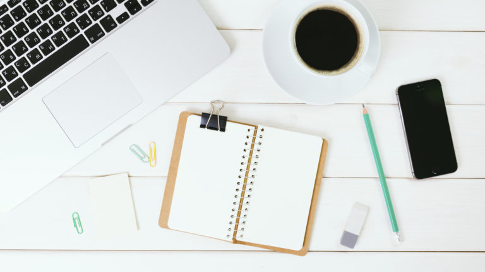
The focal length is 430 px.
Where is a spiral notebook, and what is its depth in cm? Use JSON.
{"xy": [244, 184], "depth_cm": 55.3}
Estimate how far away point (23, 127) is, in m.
0.520
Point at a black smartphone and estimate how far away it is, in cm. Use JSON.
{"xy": [426, 128], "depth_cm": 56.3}
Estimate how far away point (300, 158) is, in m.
0.556
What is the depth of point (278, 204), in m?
0.558
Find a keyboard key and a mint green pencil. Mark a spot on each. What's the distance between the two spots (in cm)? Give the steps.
Keyboard key: pixel (55, 60), depth ~ 51.5 cm
Mint green pencil: pixel (381, 176), depth ~ 56.1 cm
Gap across the image ~ 42.8 cm
Depth gap = 56.1 - 51.5 = 4.6 cm
Distance = sqrt(gap across the image**2 + depth gap**2) = sqrt(42.8**2 + 4.6**2) = 43.0 cm
